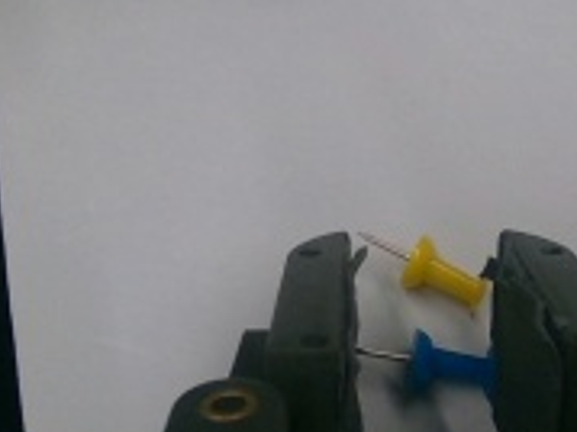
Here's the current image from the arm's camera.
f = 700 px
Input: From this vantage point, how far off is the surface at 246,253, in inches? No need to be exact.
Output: 5 inches
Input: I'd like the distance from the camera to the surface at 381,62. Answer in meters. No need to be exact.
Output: 0.14 meters
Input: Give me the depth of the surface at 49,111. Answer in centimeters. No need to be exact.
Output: 15 centimeters
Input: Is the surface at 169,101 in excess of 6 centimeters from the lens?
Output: yes
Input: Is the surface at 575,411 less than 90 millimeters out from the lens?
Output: yes
